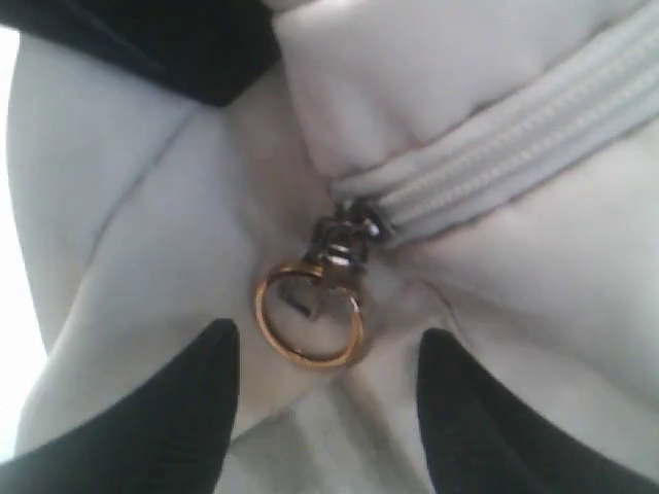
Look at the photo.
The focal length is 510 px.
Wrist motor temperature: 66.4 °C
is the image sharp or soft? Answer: It's fairly soft, with fine details looking a bit blurry.
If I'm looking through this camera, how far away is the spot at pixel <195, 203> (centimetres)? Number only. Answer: 11.1
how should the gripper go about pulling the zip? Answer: Grip the ring on the slider and pull gently along the line of the teeth so the fabric doesn't snag.
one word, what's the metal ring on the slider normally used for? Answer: Pulling
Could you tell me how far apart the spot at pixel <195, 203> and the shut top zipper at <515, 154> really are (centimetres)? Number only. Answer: 6.6
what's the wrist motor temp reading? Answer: The wrist motor temperature reads 66.4 °C.
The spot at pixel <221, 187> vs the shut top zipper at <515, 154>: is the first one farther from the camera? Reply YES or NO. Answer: YES
